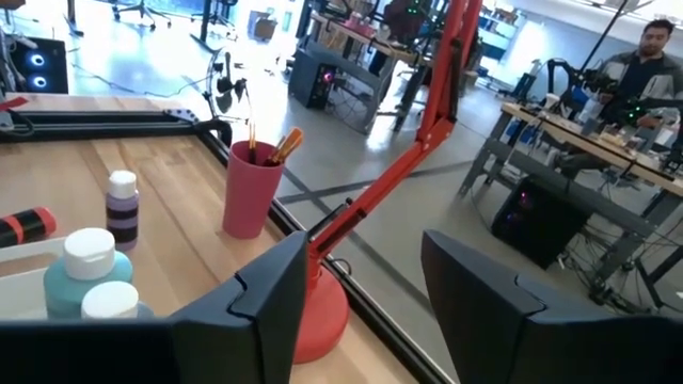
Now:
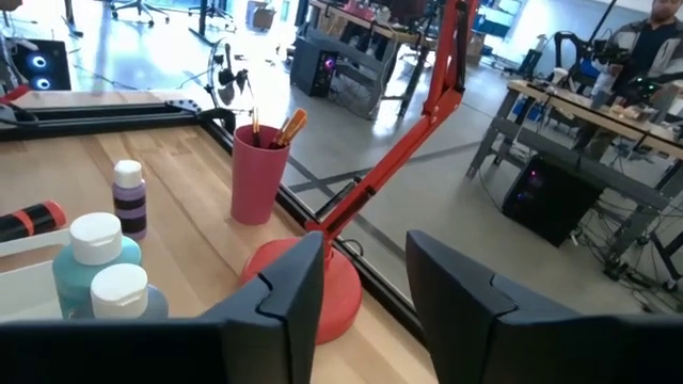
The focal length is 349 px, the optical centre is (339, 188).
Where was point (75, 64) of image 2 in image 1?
[73, 63]
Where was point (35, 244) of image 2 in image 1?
[24, 253]
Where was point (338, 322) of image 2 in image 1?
[322, 342]
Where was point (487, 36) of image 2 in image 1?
[483, 58]
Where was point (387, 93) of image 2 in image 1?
[383, 108]
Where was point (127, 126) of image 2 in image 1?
[123, 133]
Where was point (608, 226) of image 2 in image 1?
[595, 251]
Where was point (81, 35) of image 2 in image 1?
[81, 35]
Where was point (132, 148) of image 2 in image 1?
[128, 155]
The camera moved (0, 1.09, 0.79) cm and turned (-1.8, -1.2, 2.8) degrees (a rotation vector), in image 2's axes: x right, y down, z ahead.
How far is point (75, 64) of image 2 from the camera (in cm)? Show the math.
Match in image 1: (73, 63)
Lens distortion: small
With the camera's turn undone = (73, 63) rotated by (1.8, 1.2, -2.8) degrees = (76, 66)
Disparity in y = 66 − 64 = 2 px, too small to triangulate
Depth by eye ≈ 278.3 cm
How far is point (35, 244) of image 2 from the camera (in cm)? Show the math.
Match in image 1: (24, 253)
Lens distortion: small
With the camera's turn undone = (24, 253) rotated by (1.8, 1.2, -2.8) degrees = (42, 255)
Disparity in y = 255 − 244 = 11 px
Pixels from centre = 255 − 188 = 67 px
Depth = (focal length × move down − pixels from centre × move ahead) ÷ disparity = (349 × 1.09 − 67 × 0.79) ÷ 11 = (380.41 − 52.93) ÷ 11 = 327.48 ÷ 11 = 29.8 cm
